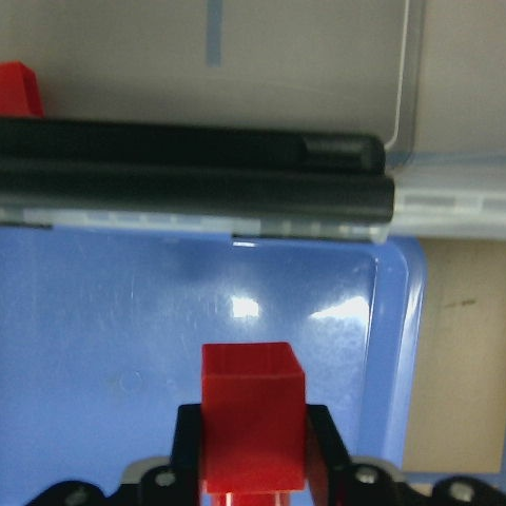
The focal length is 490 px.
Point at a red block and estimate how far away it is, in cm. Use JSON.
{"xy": [253, 405], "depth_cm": 14.3}
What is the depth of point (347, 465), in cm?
11.8
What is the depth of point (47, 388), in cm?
36.0
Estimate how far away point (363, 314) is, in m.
0.362
